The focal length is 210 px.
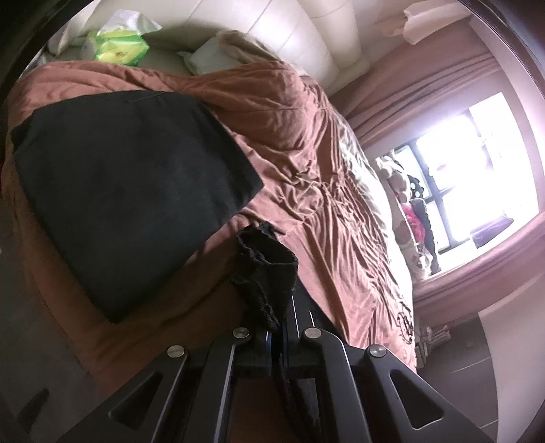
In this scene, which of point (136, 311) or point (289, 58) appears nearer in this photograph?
point (136, 311)

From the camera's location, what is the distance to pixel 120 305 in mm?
119

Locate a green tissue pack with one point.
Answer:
(119, 48)

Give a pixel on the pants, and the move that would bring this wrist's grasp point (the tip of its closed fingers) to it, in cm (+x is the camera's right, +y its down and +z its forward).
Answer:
[266, 269], offset (-0.3, -1.7, -2.5)

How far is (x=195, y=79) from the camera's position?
1.135ft

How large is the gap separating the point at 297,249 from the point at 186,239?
0.258 metres

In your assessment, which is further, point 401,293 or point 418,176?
point 418,176

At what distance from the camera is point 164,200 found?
0.191 metres

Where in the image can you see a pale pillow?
(218, 51)

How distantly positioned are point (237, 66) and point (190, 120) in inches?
10.06

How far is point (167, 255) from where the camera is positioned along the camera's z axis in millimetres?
174

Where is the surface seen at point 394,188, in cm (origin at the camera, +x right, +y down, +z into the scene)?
(96.1, -36.8, 143.0)

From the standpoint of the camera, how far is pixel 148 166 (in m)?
0.188

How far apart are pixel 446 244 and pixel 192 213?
9.411 ft

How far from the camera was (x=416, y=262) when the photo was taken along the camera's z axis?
1.523 metres

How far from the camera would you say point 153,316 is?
0.162 metres

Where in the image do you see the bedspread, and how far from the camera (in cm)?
(307, 153), 56.2 cm

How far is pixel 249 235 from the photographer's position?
125mm

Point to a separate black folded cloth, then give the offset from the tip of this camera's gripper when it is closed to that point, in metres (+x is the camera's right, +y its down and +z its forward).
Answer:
(129,191), offset (-0.134, -0.076, 0.030)

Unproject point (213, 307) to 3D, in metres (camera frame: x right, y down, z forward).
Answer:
(-0.066, 0.080, 0.215)

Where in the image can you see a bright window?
(477, 177)

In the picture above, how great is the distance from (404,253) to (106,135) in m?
1.943
